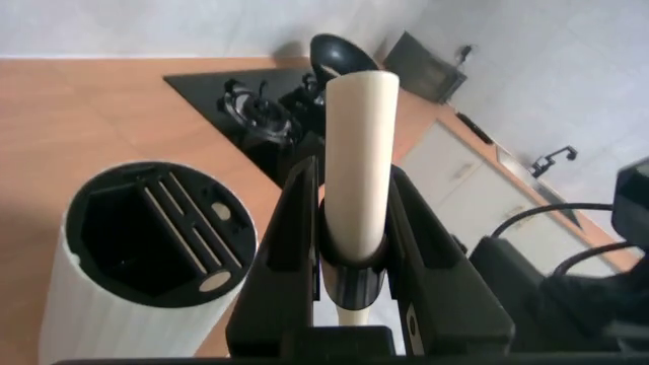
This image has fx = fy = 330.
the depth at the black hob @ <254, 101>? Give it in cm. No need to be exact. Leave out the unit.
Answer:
75
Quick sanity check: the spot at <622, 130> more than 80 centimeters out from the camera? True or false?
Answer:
true
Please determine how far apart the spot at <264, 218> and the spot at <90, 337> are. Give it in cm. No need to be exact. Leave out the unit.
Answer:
38
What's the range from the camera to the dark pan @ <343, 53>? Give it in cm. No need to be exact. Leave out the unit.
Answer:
111
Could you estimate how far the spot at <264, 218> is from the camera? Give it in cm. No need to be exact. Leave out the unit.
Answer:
59
